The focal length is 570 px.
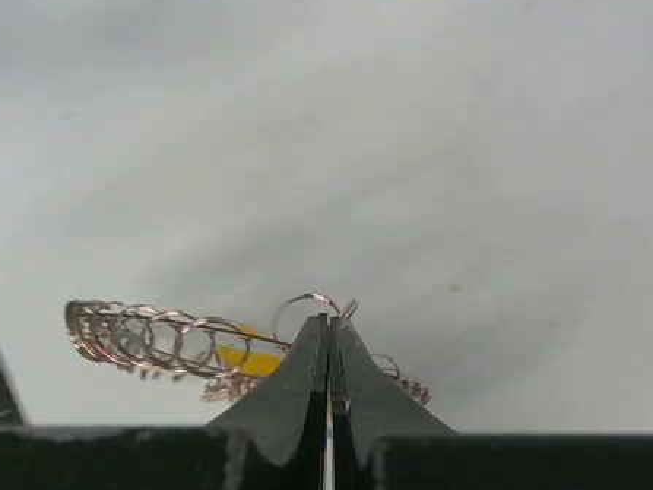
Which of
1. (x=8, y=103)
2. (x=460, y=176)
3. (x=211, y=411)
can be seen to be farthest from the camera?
(x=8, y=103)

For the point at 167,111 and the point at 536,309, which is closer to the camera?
the point at 536,309

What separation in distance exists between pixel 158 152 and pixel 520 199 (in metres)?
0.23

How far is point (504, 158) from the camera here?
0.35 metres

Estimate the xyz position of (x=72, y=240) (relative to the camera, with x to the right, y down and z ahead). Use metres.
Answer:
(-0.154, -0.002, 0.347)

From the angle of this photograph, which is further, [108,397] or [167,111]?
[167,111]

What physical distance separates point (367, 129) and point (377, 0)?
96mm

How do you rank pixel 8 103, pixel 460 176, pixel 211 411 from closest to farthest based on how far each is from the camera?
1. pixel 211 411
2. pixel 460 176
3. pixel 8 103

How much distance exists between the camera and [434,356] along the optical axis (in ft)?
1.05

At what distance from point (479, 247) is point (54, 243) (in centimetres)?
25.5

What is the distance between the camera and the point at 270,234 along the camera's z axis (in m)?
0.34

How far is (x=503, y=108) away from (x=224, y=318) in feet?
0.71

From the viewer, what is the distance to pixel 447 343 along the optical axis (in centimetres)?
32.1

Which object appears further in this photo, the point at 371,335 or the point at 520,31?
the point at 520,31

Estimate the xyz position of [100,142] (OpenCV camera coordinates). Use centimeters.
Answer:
(-14.3, -6.4, 36.4)

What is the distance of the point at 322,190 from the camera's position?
1.147 feet

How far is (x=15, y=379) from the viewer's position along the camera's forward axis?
325 mm

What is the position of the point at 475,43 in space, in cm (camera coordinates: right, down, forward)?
(9.8, -13.2, 37.6)

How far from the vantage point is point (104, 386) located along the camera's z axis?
32.1 cm

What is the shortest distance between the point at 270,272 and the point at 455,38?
196mm

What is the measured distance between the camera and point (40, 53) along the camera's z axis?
38.3 cm

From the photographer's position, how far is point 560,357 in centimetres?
31.6

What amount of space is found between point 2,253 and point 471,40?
325 mm
